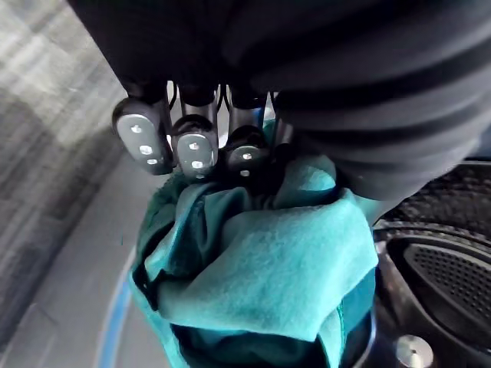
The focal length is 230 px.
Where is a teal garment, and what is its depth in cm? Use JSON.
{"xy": [244, 280], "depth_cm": 7.1}
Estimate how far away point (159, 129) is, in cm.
8.9
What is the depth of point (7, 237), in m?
0.281
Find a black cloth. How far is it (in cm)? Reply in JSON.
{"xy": [382, 80], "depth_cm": 4.9}
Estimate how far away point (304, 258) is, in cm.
7.3
